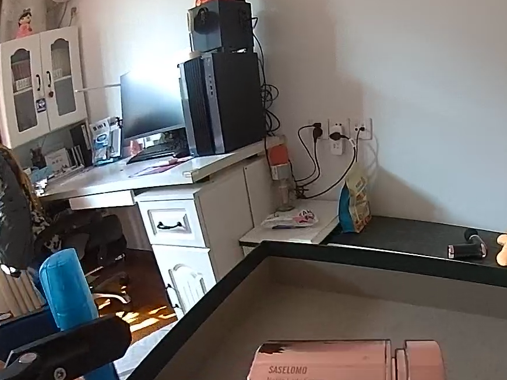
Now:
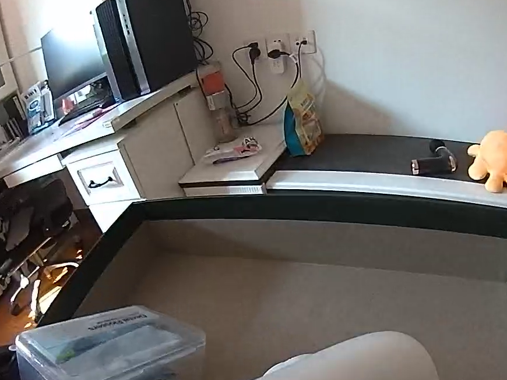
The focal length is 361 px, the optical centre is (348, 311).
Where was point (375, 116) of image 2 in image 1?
[418, 204]
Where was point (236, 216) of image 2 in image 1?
[344, 263]
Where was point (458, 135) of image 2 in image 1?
[490, 226]
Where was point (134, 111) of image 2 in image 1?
[212, 167]
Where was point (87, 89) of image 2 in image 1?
[158, 136]
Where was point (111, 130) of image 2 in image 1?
[189, 179]
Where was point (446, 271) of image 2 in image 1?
[478, 312]
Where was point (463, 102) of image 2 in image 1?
[495, 195]
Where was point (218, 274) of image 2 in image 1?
[324, 301]
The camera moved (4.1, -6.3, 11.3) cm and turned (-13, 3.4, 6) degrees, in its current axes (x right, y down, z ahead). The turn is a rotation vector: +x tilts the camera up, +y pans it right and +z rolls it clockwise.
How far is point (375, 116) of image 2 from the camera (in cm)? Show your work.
In image 1: (418, 204)
Lens distortion: too large to triangulate
Depth by eye ≈ 106.7 cm
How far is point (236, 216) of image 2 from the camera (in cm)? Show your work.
In image 1: (344, 263)
Lens distortion: too large to triangulate
Depth by eye ≈ 22.6 cm
